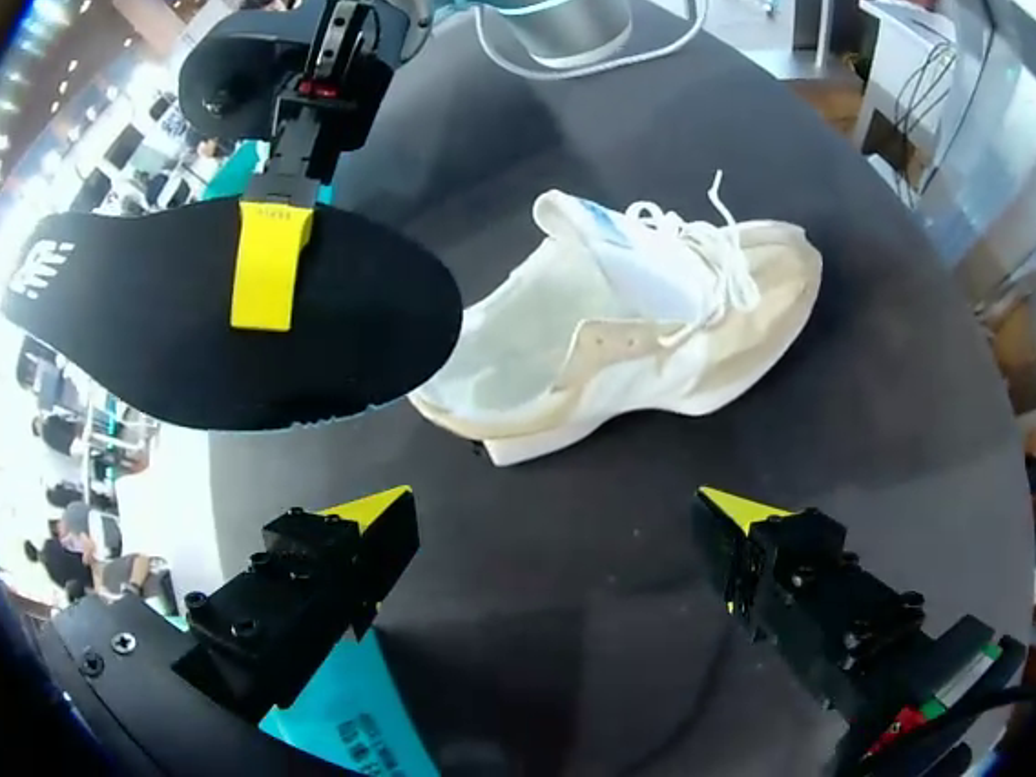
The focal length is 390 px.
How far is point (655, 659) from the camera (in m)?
0.203
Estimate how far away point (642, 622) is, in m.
0.217
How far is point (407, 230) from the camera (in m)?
0.406
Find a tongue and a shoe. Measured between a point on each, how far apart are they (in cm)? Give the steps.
Tongue: at (657, 276), depth ≈ 15.6 cm
Shoe: at (588, 352), depth ≈ 19.0 cm
Difference in the image plane ≈ 4.2 cm
Depth difference = 19.0 − 15.6 = 3.4 cm
Distance = √(difference in the image plane² + depth difference²) = √(4.2² + 3.4²) = 5.4 cm
